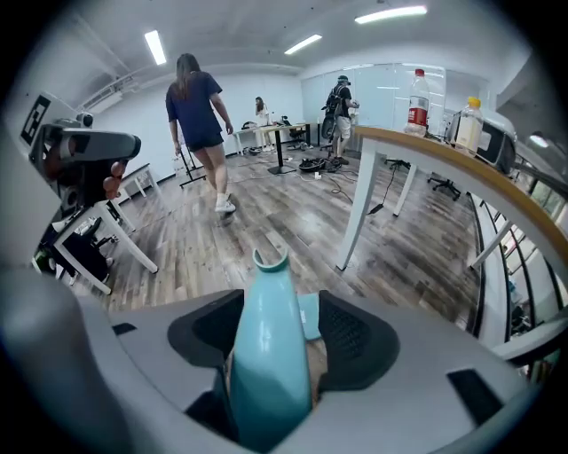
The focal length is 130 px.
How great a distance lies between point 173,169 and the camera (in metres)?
3.387

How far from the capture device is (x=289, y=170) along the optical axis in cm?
224.3

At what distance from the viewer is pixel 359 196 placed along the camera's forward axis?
468 millimetres

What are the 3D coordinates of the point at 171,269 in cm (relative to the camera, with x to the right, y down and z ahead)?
(-92.6, 36.8, 91.7)

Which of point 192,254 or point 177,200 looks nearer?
point 192,254

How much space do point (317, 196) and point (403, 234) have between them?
0.956 meters

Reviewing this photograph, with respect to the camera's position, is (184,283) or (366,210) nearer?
(366,210)

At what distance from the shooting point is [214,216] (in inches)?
56.25

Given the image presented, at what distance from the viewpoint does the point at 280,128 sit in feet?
5.346

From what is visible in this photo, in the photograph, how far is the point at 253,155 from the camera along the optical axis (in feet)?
12.171

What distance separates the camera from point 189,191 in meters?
2.181

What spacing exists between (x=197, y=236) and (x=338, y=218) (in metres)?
1.365

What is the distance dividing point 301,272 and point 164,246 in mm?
1392

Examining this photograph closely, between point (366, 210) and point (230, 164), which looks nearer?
point (366, 210)

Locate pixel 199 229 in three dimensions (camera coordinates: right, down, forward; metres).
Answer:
(-0.868, 0.039, 1.284)

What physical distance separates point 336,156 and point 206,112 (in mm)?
2579

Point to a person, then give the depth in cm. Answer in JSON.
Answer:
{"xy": [197, 114], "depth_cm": 86.6}

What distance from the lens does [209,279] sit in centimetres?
83.7
